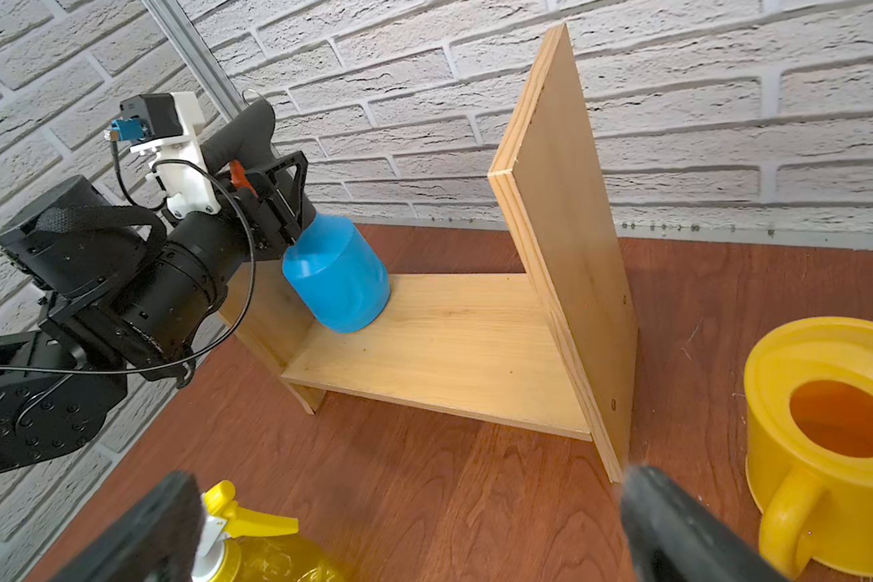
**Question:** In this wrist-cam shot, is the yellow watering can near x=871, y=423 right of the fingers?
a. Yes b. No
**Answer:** a

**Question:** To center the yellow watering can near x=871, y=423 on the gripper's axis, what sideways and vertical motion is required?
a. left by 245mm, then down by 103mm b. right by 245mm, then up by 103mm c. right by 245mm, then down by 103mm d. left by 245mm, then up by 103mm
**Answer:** c

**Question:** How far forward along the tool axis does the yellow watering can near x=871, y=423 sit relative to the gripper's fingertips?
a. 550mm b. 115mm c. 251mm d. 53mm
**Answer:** b

